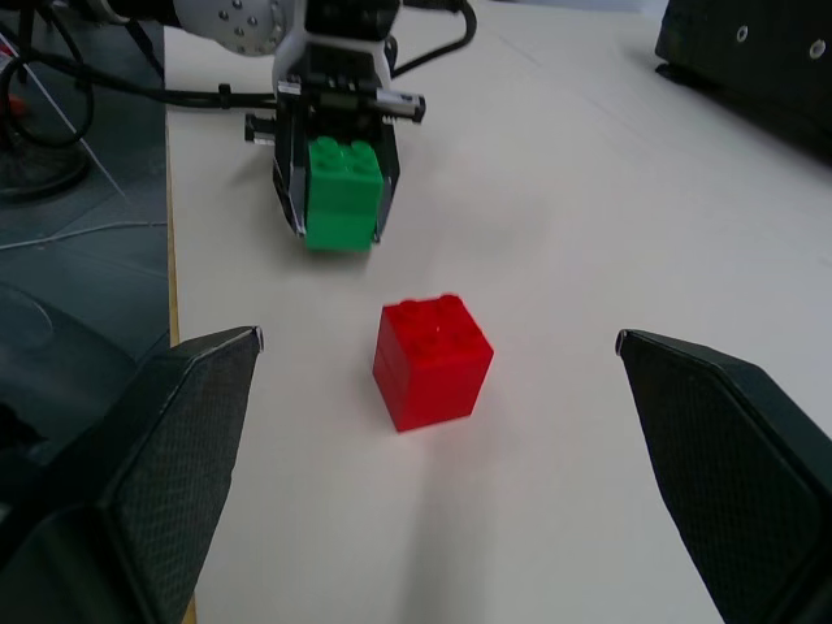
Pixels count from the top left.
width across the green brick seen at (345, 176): 3.0 centimeters
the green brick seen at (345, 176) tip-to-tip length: 4.6 centimeters
